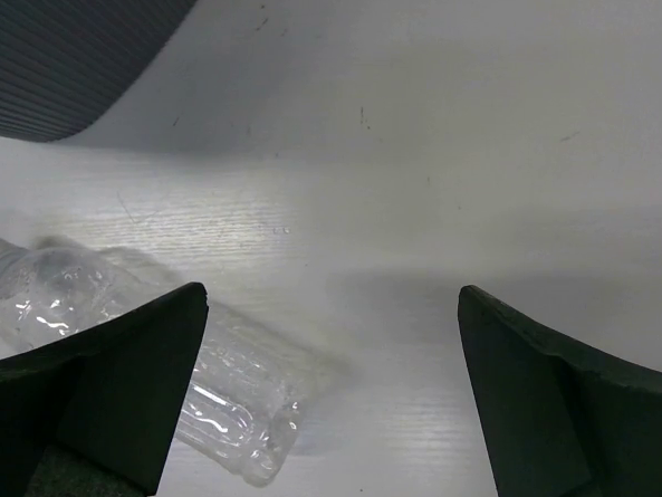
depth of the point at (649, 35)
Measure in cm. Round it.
around 25 centimetres
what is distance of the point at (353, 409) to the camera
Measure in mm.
around 265 millimetres
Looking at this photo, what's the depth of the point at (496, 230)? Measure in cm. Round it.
around 26 centimetres
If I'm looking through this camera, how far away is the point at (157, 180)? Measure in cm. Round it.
around 27 centimetres
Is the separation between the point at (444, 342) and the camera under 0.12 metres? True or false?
false
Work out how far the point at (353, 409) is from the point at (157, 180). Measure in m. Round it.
around 0.18 metres
